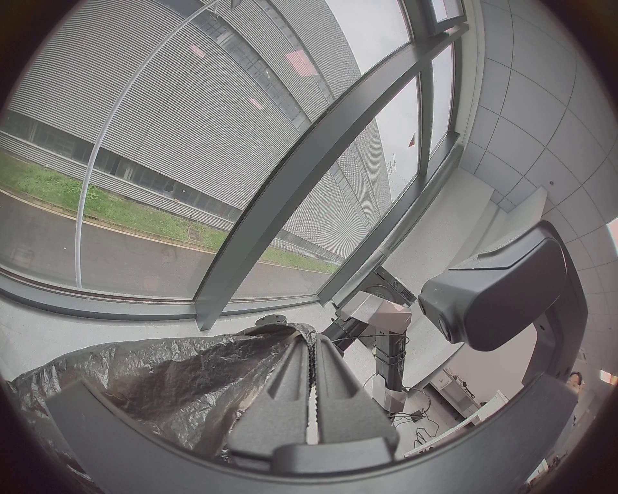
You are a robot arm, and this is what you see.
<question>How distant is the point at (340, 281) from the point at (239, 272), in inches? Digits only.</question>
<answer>62.4</answer>
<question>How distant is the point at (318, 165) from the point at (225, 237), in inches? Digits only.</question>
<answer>18.8</answer>
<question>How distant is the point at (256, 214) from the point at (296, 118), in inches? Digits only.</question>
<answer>15.4</answer>
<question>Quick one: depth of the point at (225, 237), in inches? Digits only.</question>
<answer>26.4</answer>
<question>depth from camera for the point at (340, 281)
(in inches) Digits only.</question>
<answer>79.9</answer>
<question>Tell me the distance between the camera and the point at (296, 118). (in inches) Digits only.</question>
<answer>20.3</answer>
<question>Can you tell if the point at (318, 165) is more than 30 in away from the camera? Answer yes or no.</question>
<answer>no</answer>
